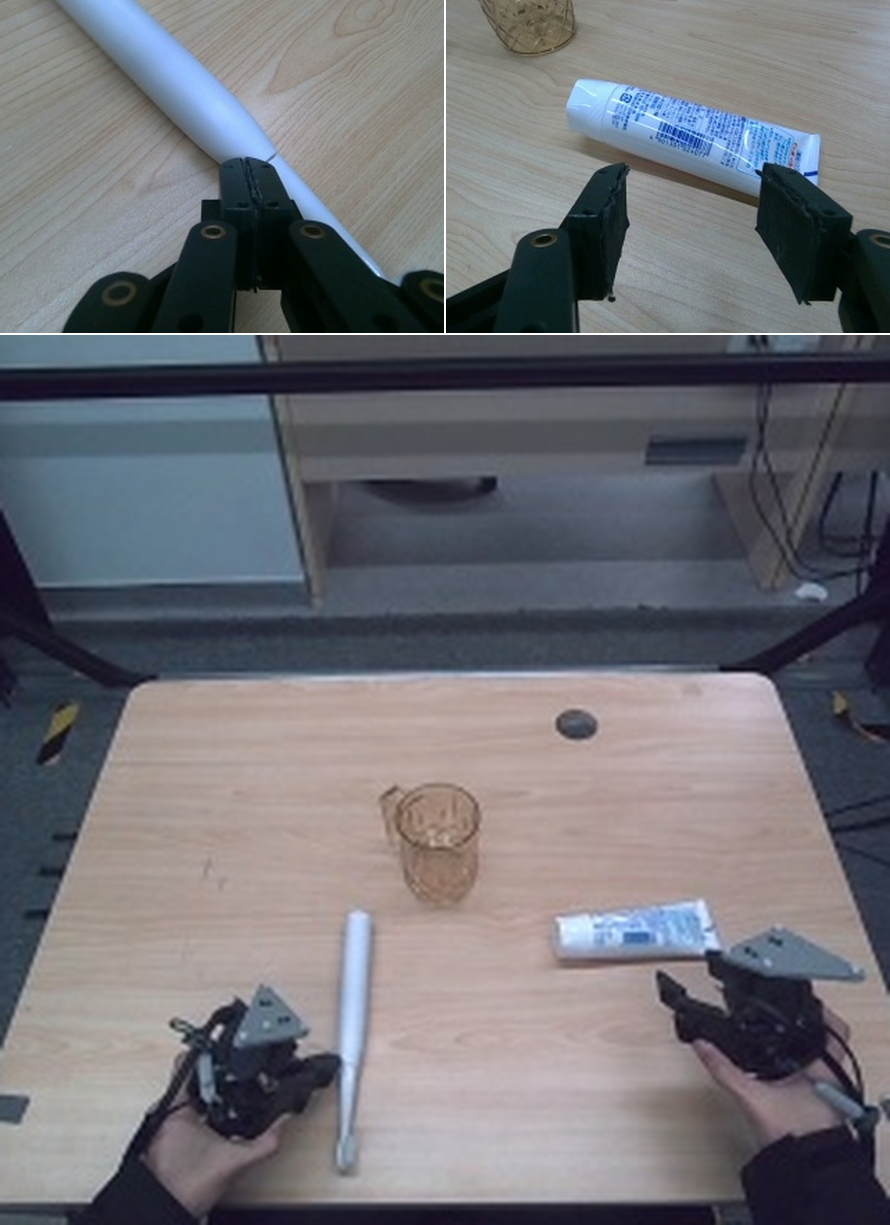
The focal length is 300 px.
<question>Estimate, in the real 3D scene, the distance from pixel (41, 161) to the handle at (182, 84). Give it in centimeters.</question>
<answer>6.4cm or so.</answer>
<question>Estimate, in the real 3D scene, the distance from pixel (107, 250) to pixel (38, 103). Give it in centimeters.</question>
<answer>7.1cm or so.</answer>
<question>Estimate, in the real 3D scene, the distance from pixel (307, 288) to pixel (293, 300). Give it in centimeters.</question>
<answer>1.3cm or so.</answer>
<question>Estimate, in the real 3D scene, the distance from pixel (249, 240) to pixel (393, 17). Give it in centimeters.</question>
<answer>16.8cm or so.</answer>
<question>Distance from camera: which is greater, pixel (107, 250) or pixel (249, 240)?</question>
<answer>It's pixel (107, 250).</answer>
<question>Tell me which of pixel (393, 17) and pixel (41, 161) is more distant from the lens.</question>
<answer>Pixel (393, 17) is more distant.</answer>
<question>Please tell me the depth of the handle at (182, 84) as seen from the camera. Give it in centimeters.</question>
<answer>Its depth is about 11.7cm.</answer>
